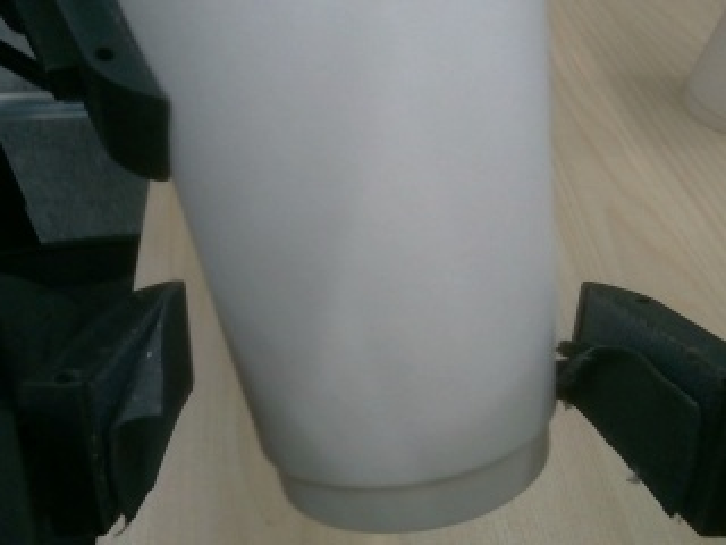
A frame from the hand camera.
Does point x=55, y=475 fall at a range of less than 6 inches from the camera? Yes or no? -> Yes.
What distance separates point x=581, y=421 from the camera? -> Its depth is about 8.0 inches.
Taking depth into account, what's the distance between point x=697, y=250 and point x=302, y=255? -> roughly 9.8 inches
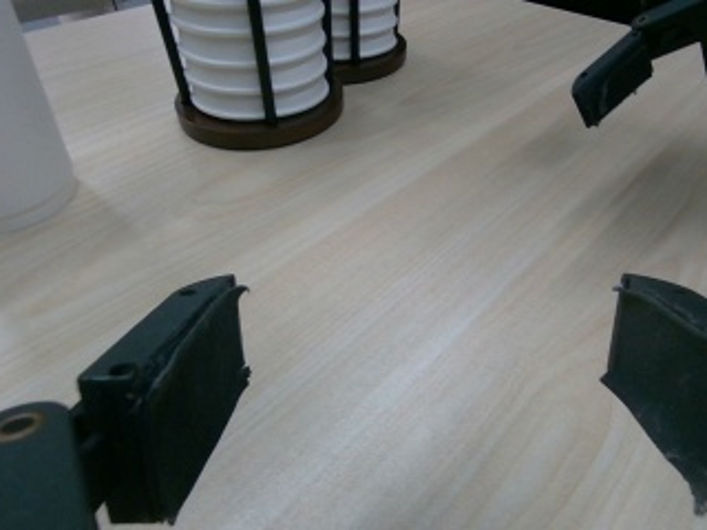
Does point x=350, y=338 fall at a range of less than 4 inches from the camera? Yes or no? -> No.
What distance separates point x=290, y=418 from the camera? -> Its depth is about 6.3 inches.
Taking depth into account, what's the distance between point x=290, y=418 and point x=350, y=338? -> roughly 1.5 inches
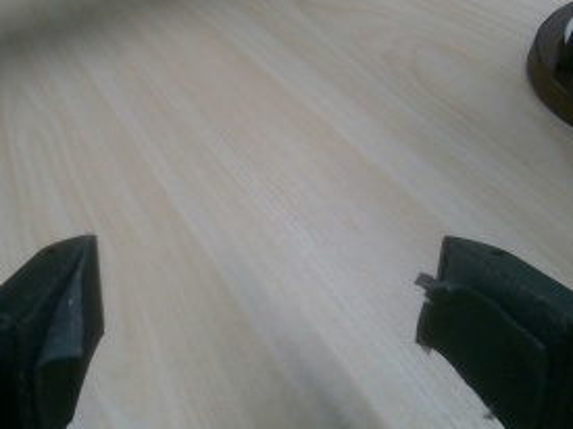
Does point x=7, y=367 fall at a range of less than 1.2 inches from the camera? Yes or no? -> No.
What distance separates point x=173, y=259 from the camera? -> Its depth is about 6.8 inches.
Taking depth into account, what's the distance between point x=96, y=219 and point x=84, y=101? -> roughly 3.5 inches
